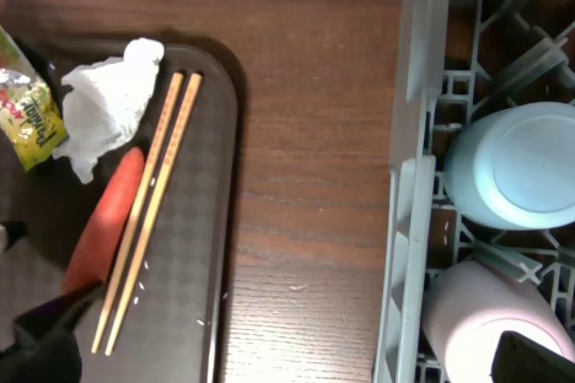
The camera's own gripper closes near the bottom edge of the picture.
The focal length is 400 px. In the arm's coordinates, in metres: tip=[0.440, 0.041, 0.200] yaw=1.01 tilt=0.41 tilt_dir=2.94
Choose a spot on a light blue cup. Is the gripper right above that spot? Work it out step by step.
Light blue cup: at (530, 171)
Going straight down, the gripper lands at: (336, 254)
Gap right in the picture ≈ 0.091 m
Gap up in the picture ≈ 0.052 m
Picture right, in the arm's axes = (cos(yaw), sin(yaw)) = (cos(1.01), sin(1.01)) = (0.532, 0.847)
Picture up, in the arm's axes = (-sin(yaw), cos(yaw)) = (-0.847, 0.532)
Move = gap right × picture right + gap up × picture up = 0.091 × (0.532, 0.847) + 0.052 × (-0.847, 0.532) = (0.004, 0.105) m
Goal = tip + move = (0.440, 0.041) + (0.004, 0.105) = (0.444, 0.146) m
Distance to move = √(0.004² + 0.105²) = 0.105 m
Lined up (within 0.02 m)? 0.105 ≥ 0.02, so no
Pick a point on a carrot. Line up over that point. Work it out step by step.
Carrot: at (95, 249)
Going straight down, the gripper lands at: (336, 254)
Gap right in the picture ≈ -0.186 m
Gap up in the picture ≈ 0.001 m
Picture right, in the arm's axes = (cos(yaw), sin(yaw)) = (cos(1.01), sin(1.01)) = (0.532, 0.847)
Picture up, in the arm's axes = (-sin(yaw), cos(yaw)) = (-0.847, 0.532)
Move = gap right × picture right + gap up × picture up = -0.186 × (0.532, 0.847) + 0.001 × (-0.847, 0.532) = (-0.100, -0.157) m
Goal = tip + move = (0.440, 0.041) + (-0.100, -0.157) = (0.340, -0.116) m
Distance to move = √((-0.100)² + (-0.157)²) = 0.186 m
Lined up before moving (within 0.02 m)? 0.186 ≥ 0.02, so no
